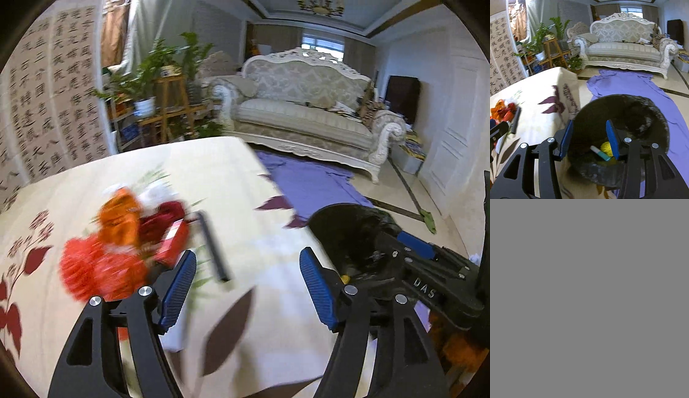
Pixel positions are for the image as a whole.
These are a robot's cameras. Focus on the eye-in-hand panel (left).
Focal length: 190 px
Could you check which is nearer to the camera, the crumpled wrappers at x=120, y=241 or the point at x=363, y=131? crumpled wrappers at x=120, y=241
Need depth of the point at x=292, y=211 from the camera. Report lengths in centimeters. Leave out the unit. 23.7
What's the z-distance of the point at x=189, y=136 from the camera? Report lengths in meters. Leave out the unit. 1.464
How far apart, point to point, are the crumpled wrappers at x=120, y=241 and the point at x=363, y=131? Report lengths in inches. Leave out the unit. 67.9
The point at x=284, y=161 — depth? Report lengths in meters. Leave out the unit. 1.613
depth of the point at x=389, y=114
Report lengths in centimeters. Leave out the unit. 115.3
